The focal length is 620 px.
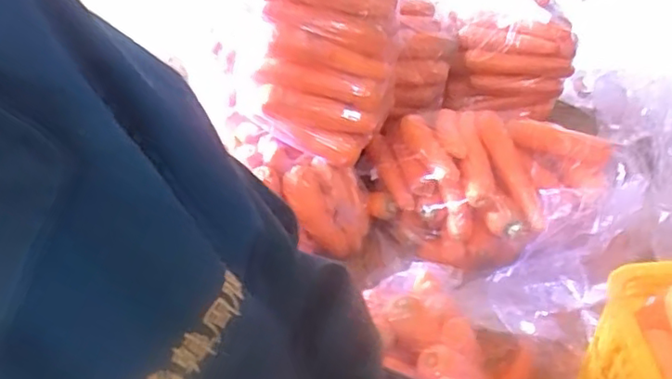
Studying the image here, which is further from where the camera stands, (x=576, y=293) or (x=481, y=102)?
(x=481, y=102)

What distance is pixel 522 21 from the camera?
1.197 meters

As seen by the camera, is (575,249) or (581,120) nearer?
(575,249)

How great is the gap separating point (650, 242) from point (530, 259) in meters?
0.214

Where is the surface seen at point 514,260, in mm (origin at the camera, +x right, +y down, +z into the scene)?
(296, 117, 1021)

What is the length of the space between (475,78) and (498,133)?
8.23 inches

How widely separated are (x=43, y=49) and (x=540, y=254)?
93.5 centimetres

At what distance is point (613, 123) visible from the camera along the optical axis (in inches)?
44.97

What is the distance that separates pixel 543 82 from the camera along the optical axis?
3.954 ft

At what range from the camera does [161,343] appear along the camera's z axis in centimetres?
19.7

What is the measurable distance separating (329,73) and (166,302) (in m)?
0.834

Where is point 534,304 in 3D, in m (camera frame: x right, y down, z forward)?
(0.323, 0.187, 1.005)

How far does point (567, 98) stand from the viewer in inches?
56.19

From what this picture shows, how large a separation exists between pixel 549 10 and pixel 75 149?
116.6 centimetres

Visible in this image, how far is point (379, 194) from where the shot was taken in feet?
3.729

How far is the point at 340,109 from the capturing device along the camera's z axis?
3.267 feet

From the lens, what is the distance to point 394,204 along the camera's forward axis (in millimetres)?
1091

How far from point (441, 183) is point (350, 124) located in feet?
0.590

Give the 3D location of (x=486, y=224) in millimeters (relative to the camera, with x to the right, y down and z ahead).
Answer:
(249, 57, 1018)

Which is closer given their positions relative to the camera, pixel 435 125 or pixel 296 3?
pixel 296 3

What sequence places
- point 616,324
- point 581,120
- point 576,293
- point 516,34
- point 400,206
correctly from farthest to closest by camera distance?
1. point 581,120
2. point 516,34
3. point 400,206
4. point 576,293
5. point 616,324

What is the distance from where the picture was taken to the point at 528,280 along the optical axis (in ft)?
3.304

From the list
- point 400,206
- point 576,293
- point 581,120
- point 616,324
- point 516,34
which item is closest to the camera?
point 616,324
